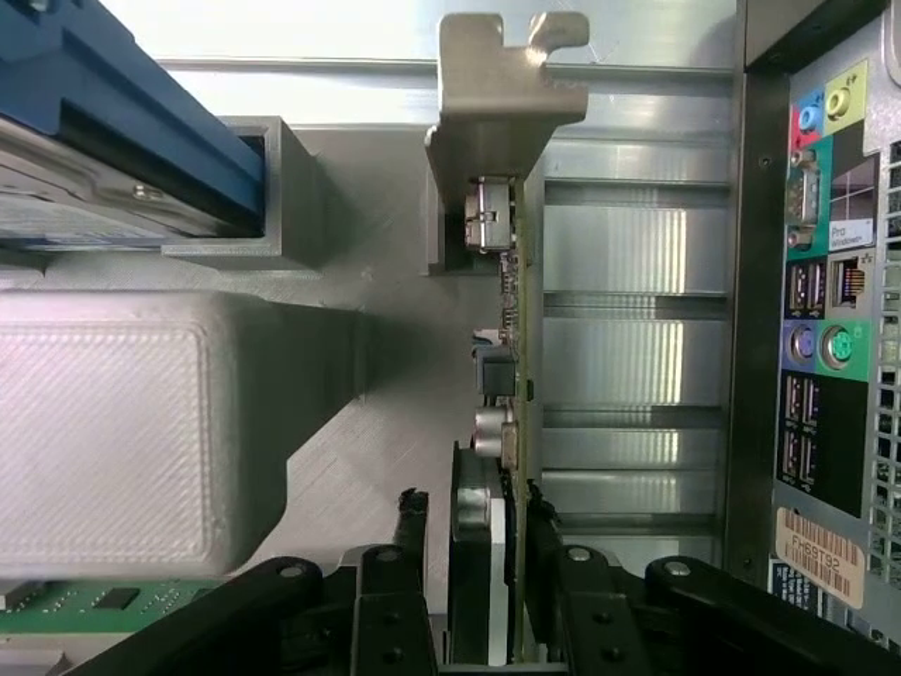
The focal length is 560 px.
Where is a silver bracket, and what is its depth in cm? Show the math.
Position in the image: (501, 109)
Edges: (439, 112), (584, 112)
Size in pixels = 584 - 439 = 145 px
Actual size ≈ 1.9 cm
Distance = focal length · actual size / size in pixels = 560 · 1.9 / 145 = 7.3 cm
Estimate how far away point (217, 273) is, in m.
0.188
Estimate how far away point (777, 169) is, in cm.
17.9
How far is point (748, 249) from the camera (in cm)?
18.1
